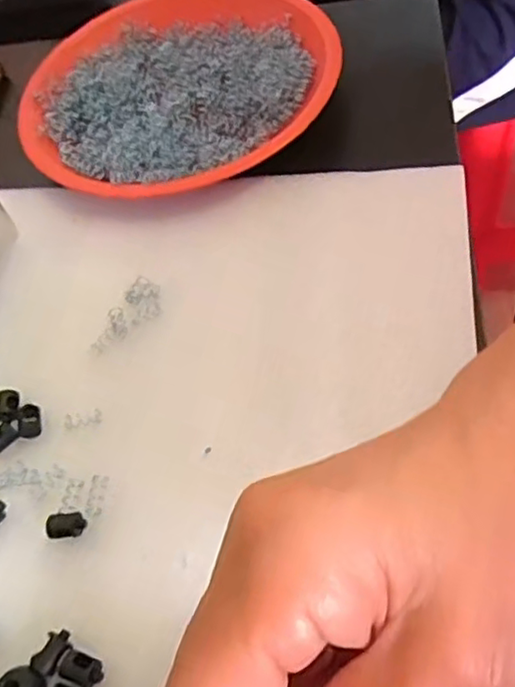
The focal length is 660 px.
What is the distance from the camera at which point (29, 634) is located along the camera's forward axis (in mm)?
250

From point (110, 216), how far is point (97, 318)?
0.197 feet

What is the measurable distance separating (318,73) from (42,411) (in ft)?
0.787

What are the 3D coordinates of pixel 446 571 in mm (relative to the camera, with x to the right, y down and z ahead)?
(38, 46, 134)

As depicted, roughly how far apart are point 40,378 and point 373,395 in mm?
152

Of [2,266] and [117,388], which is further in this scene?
[2,266]

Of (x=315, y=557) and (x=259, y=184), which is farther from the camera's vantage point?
(x=259, y=184)

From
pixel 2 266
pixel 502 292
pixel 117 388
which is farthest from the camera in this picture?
pixel 502 292

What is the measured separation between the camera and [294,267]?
32.9 cm

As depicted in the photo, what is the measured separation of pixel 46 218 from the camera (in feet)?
1.178

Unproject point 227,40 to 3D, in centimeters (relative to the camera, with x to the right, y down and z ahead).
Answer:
(-2.0, -19.7, 42.2)

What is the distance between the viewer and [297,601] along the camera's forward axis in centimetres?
13.0

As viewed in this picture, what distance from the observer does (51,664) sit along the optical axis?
242 millimetres

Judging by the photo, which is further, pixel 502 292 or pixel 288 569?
pixel 502 292

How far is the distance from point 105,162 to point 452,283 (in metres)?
0.197

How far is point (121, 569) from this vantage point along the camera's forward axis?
0.847 feet

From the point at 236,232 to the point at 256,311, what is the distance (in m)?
0.047

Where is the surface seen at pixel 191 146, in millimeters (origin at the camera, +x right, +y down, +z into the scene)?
(-37, -111, 370)

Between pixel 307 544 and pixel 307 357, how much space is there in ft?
0.574

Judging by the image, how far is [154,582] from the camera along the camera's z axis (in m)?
0.253

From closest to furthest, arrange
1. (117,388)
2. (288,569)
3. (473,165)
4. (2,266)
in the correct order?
1. (288,569)
2. (117,388)
3. (2,266)
4. (473,165)

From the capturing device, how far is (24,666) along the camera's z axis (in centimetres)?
24.2

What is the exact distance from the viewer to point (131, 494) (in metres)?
0.273
